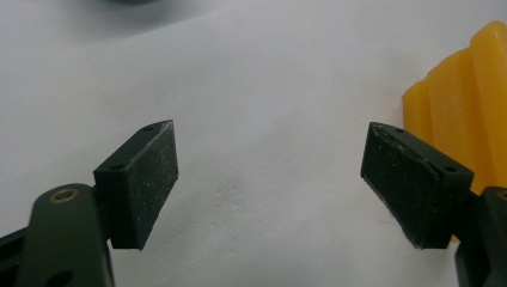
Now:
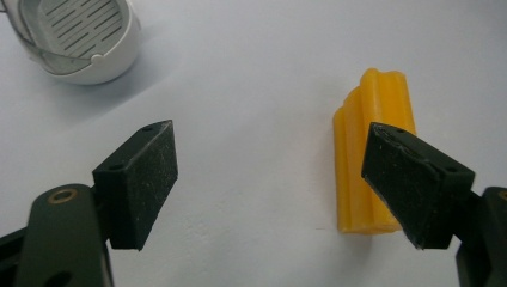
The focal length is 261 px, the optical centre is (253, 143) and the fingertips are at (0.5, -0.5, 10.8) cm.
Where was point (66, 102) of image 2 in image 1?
[81, 15]
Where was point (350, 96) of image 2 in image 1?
[446, 63]
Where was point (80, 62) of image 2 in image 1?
out of view
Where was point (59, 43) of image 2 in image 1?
out of view
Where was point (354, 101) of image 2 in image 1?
[455, 67]
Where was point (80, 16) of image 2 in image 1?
out of view
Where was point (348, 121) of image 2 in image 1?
[438, 94]
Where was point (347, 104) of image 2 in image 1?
[435, 75]
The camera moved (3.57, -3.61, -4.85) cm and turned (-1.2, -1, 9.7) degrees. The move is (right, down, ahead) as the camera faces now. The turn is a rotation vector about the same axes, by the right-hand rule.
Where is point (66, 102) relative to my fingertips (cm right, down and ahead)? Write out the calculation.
Same point in image 1: (81, 15)
Lens distortion: small
With the camera's turn undone = (81, 15) rotated by (1.2, 1, -9.7) degrees = (66, 40)
Shift in y = 40 - 102 = -62 px
Pixels from centre = 40 - 143 = -103 px
Depth = (focal length × move down - pixels from centre × move ahead) / shift = (261 × (-3.61) - (-103) × (-4.85)) / (-62) = (-942.21 - 499.55) / (-62) = -1441.76 / (-62) = 23.3 cm
Right of the camera ≈ -17.0 cm
Down from the camera ≈ -3.7 cm
From the fingertips = (right, down, depth) - fingertips = (-17.0, -3.7, 23.3) - (0.5, -0.5, 10.8) = (-17.5, -3.2, 12.5) cm
If I closed now, would that point be between the fingertips? no
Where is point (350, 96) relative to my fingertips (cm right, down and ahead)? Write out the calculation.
Same point in image 1: (446, 63)
Lens distortion: small
With the camera's turn undone = (446, 63) rotated by (1.2, 1, -9.7) degrees = (438, 23)
Shift in x = 438 - 350 = 88 px
Pixels from centre = 438 - 253 = 185 px
Depth = (focal length × move right - pixels from centre × move ahead) / shift = (261 × 3.57 - 185 × (-4.85)) / 88 = (931.77 - (-897.25)) / 88 = 1829.02 / 88 = 20.8 cm
Right of the camera = (x - centre x) × depth / focal length = (350 - 253) × 20.8 / 261 = 7.7 cm
Down from the camera = (y - centre y) × depth / focal length = (96 - 143) × 20.8 / 261 = -3.7 cm
From the fingertips = (right, down, depth) - fingertips = (7.7, -3.7, 20.8) - (0.5, -0.5, 10.8) = (7.2, -3.2, 10.0) cm
If I closed now, would that point be between the fingertips? no
